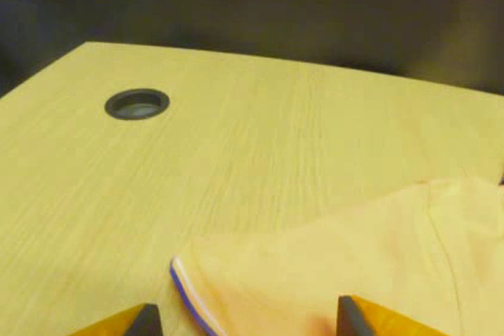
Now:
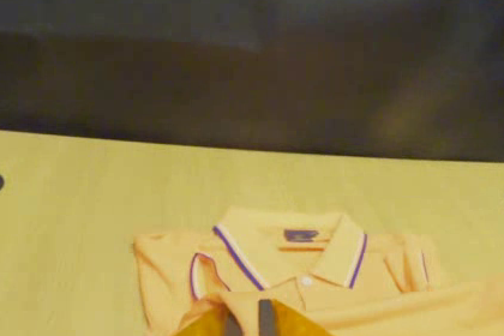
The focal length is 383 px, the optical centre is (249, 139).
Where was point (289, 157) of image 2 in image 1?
out of view
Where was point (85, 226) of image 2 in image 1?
[327, 171]
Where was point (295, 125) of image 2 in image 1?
out of view
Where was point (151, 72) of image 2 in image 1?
out of view
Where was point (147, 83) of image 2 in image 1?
out of view
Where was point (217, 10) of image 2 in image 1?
out of view
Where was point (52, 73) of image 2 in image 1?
out of view
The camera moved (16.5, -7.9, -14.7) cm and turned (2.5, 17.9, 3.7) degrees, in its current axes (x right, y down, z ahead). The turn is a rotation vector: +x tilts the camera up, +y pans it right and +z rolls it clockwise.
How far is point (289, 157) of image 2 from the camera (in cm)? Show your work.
In image 1: out of view, so can't triangulate
Depth by eye ≈ 61.8 cm
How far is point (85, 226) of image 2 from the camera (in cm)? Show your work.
In image 1: (327, 171)
Lens distortion: too large to triangulate
Depth by eye ≈ 41.0 cm
